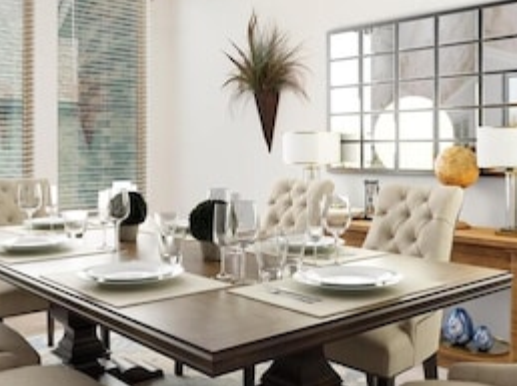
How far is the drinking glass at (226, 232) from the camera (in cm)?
188.0
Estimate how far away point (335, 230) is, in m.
2.320
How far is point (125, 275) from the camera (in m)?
1.776
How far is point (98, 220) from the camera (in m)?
2.545
